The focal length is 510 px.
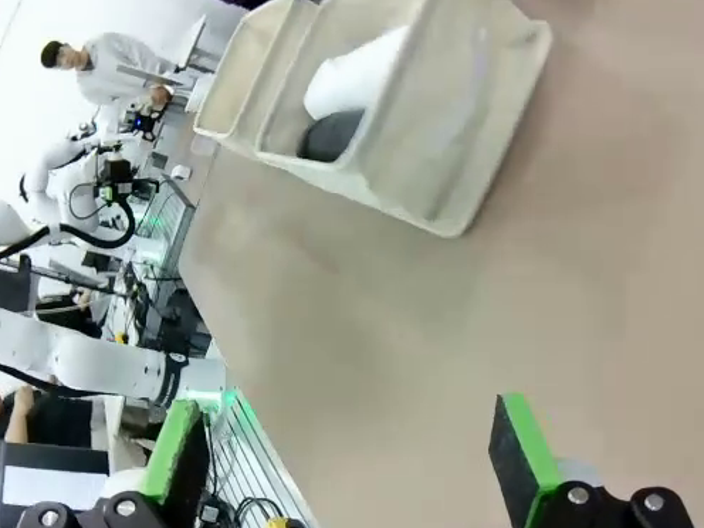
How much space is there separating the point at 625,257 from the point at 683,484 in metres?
0.150

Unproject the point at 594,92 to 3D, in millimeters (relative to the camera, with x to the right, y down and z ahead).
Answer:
(190, -137, 361)

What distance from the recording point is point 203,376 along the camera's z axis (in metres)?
1.105

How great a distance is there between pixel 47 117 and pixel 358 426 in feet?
15.502

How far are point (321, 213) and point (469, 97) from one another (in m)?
0.316

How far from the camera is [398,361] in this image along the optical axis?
46.4 centimetres

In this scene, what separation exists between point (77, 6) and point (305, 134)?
4.726m

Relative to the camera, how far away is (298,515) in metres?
0.768

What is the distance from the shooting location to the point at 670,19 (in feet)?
1.017

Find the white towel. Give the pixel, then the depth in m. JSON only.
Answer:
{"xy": [356, 63], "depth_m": 0.531}

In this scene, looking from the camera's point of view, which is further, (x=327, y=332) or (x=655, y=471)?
(x=327, y=332)

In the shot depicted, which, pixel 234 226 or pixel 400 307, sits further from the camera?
pixel 234 226

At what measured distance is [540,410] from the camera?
327 mm

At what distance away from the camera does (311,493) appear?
51.3 centimetres

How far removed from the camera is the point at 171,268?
2126 millimetres

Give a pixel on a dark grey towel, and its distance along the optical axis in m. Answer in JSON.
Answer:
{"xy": [327, 141], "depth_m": 0.581}

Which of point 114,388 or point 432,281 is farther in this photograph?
point 114,388

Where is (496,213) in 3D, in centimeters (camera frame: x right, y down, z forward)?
(12.0, -4.3, 41.6)

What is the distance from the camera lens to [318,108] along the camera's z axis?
1.931 ft
